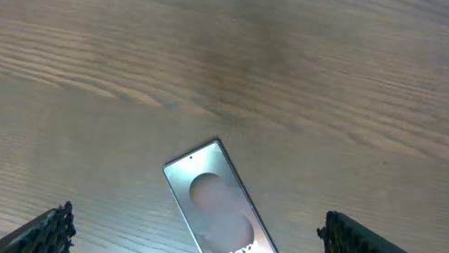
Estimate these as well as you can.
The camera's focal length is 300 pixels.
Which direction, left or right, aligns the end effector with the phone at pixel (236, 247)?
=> right
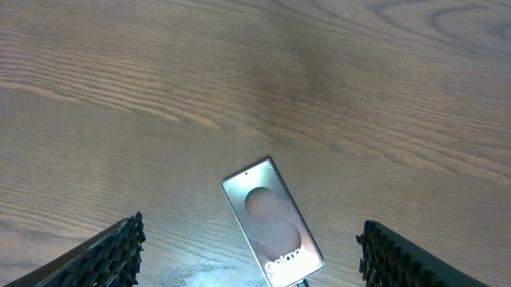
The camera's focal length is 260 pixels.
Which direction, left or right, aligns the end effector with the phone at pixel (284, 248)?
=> right
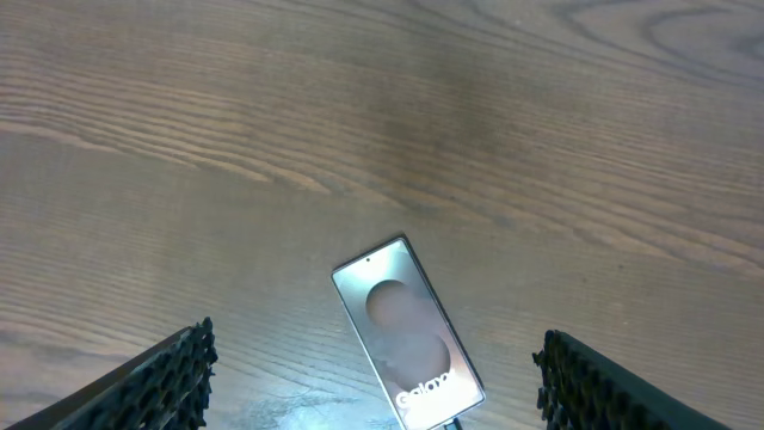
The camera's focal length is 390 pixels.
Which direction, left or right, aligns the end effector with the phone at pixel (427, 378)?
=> right
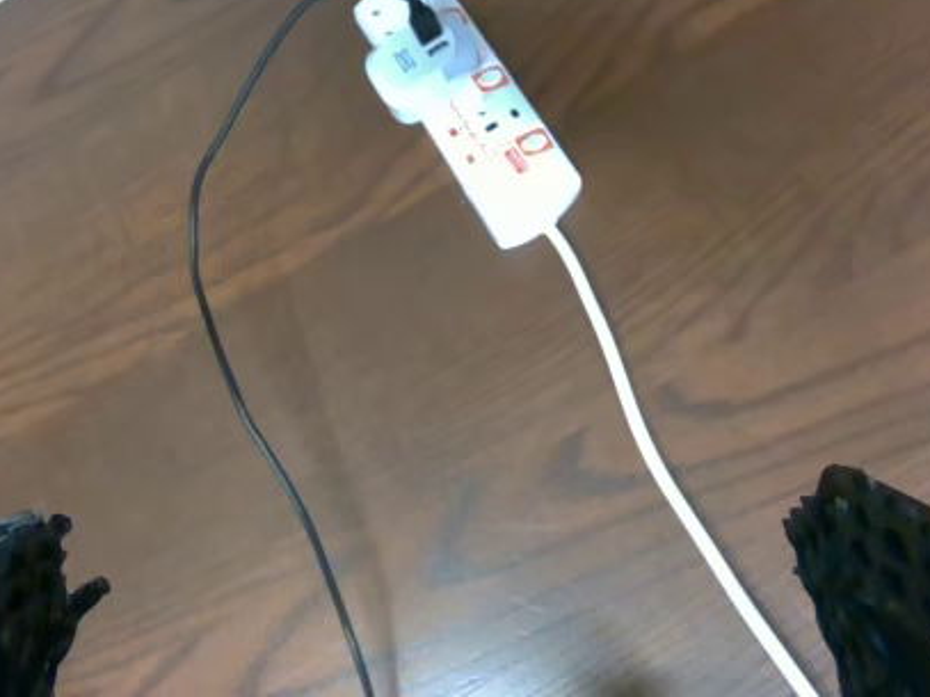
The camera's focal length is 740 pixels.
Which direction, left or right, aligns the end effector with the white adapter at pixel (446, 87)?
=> right
